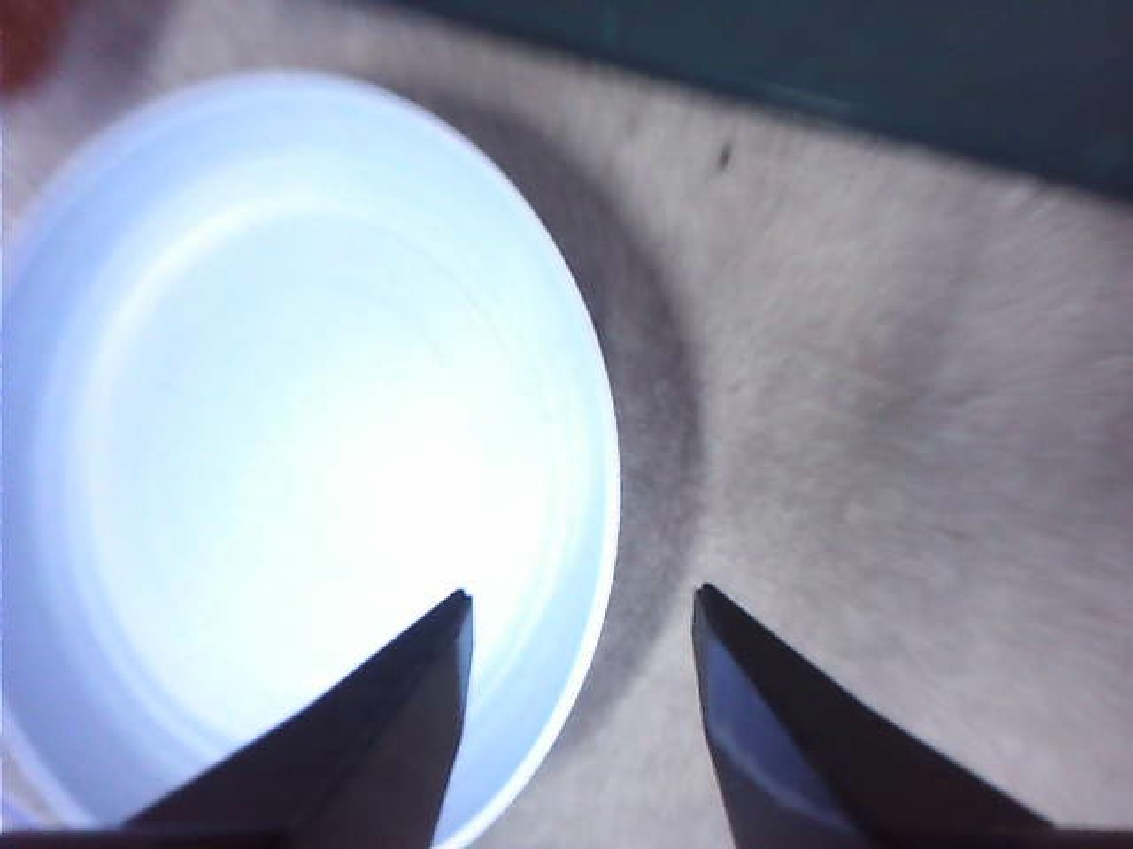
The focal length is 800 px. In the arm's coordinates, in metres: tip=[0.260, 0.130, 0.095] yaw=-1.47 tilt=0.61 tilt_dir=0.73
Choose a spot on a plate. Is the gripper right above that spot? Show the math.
Plate: pixel (308, 405)
Going straight down, the gripper lands at: (686, 583)
Offset right in the image ~ -0.104 m
Offset up in the image ~ 0.044 m
Image right, in the arm's axes = (cos(yaw), sin(yaw)) = (cos(-1.47), sin(-1.47)) = (0.101, -0.995)
Image up, in the arm's axes = (-sin(yaw), cos(yaw)) = (0.995, 0.101)
Move = offset right * image right + offset up * image up = -0.104 * (0.101, -0.995) + 0.044 * (0.995, 0.101) = (0.033, 0.108) m
New position = tip + move = (0.260, 0.130) + (0.033, 0.108) = (0.293, 0.238) m
Length of the move = sqrt(0.033**2 + 0.108**2) = 0.113 m
Lined up (within 0.02 m)? 0.113 >= 0.02, so no
